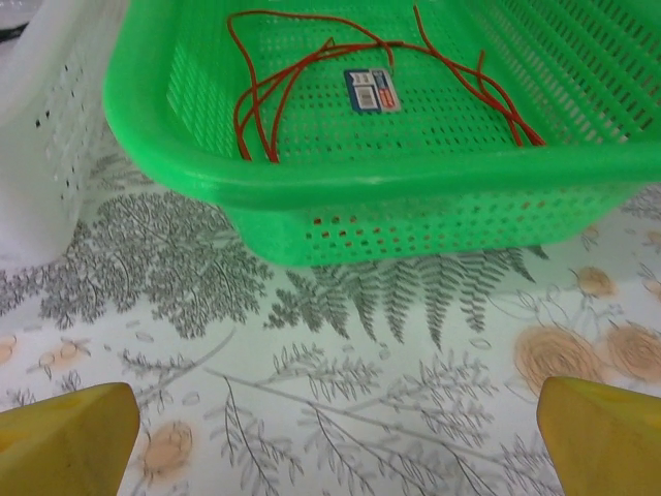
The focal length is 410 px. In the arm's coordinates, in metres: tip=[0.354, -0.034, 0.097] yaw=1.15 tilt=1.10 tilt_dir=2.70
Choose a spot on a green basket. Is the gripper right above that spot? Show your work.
Green basket: at (428, 178)
Spot straight below the gripper: (331, 466)
Gap right in the image: about 0.028 m
Gap up in the image: about 0.058 m
Image right, in the arm's axes = (cos(yaw), sin(yaw)) = (cos(1.15), sin(1.15)) = (0.408, 0.913)
Image up, in the arm's axes = (-sin(yaw), cos(yaw)) = (-0.913, 0.408)
Move = gap right * image right + gap up * image up = 0.028 * (0.408, 0.913) + 0.058 * (-0.913, 0.408) = (-0.042, 0.049) m
Target = tip + move = (0.354, -0.034) + (-0.042, 0.049) = (0.312, 0.015) m
Length of the move = sqrt((-0.042)^2 + 0.049^2) = 0.065 m
Lined up (within 0.02 m)? 0.065 >= 0.02, so no
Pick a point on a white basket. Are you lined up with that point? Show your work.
White basket: at (54, 71)
Spot straight below the gripper: (331, 466)
Gap right in the image: about -0.097 m
Gap up in the image: about 0.107 m
Image right, in the arm's axes = (cos(yaw), sin(yaw)) = (cos(1.15), sin(1.15)) = (0.408, 0.913)
Image up, in the arm's axes = (-sin(yaw), cos(yaw)) = (-0.913, 0.408)
Move = gap right * image right + gap up * image up = -0.097 * (0.408, 0.913) + 0.107 * (-0.913, 0.408) = (-0.137, -0.045) m
Target = tip + move = (0.354, -0.034) + (-0.137, -0.045) = (0.217, -0.079) m
Length of the move = sqrt((-0.137)^2 + (-0.045)^2) = 0.144 m
Lined up (within 0.02 m)? 0.144 >= 0.02, so no
